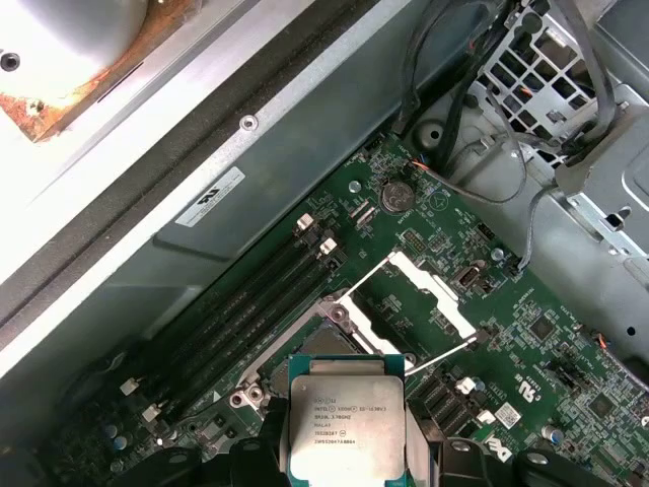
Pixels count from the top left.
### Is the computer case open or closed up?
Open, with the inside exposed

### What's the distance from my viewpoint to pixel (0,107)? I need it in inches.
10.9in.

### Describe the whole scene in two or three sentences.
The camera looks down into an open metal computer case with a green circuit board inside. A gripper at the bottom of the view holds a square processor chip with a silver metal top near the processor socket. Black and grey cables run along the upper right, next to a perforated metal panel.

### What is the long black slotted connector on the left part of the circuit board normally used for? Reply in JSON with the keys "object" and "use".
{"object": "memory slot", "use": "holding a RAM module and connecting it to the motherboard"}

